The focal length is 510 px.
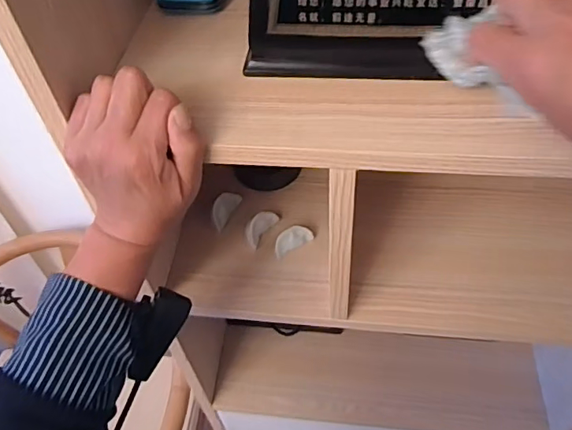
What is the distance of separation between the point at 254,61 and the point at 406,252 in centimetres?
28.9

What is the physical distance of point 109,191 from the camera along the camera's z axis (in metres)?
0.347

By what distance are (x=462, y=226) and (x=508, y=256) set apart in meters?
0.059

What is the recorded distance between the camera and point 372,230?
58.3cm

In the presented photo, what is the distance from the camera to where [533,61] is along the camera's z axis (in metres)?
0.276

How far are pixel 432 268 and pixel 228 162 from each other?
0.981 ft

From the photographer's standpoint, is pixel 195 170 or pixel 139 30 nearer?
pixel 195 170

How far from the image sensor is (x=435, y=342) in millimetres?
774

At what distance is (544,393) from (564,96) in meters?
0.620

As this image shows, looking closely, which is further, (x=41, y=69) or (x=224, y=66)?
(x=224, y=66)

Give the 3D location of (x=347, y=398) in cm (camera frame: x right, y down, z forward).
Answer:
(9.3, 27.9, 78.3)

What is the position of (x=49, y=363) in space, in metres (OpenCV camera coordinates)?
(-0.158, 0.098, 0.338)

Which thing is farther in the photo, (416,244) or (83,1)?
(416,244)

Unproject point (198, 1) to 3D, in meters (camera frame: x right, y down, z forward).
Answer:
(-0.078, -0.190, 0.447)

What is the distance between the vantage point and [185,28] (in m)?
0.437

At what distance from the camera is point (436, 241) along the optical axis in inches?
22.48

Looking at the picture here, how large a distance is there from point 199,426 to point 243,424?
1.199 feet

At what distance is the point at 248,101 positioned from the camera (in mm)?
374

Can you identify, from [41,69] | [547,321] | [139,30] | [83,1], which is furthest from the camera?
[547,321]

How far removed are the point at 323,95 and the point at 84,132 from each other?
0.563 feet

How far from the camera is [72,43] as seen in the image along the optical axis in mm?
345

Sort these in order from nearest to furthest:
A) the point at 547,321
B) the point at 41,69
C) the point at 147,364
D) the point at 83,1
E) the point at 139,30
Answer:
1. the point at 41,69
2. the point at 83,1
3. the point at 147,364
4. the point at 139,30
5. the point at 547,321

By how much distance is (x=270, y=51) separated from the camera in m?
0.377
